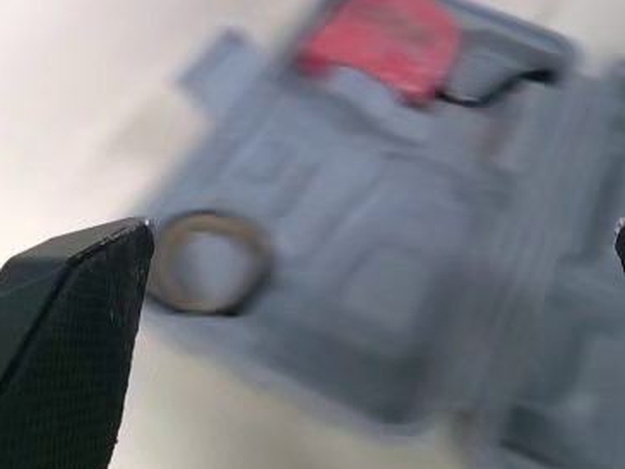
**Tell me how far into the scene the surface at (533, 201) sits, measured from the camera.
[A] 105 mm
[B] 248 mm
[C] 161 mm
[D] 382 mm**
[B] 248 mm

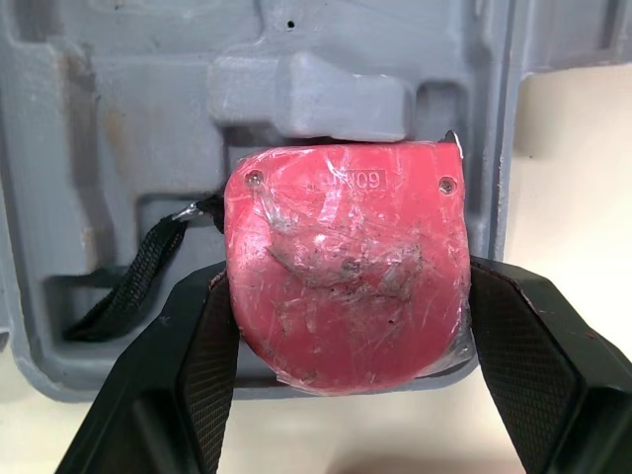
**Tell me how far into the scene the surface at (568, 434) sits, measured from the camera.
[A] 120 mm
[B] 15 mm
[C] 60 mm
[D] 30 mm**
[C] 60 mm

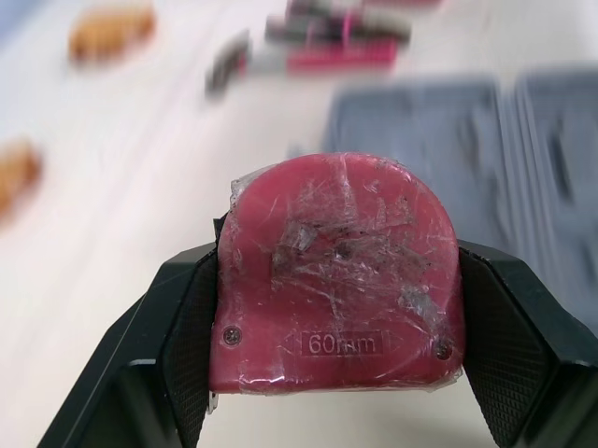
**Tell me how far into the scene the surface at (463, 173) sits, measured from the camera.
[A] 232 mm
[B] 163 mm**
[A] 232 mm

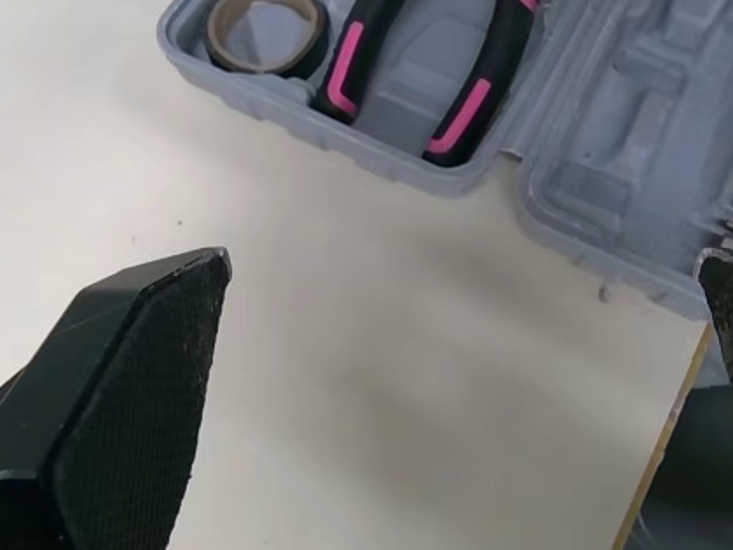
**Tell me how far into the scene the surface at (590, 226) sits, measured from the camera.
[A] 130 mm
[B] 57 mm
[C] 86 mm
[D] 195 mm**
[D] 195 mm

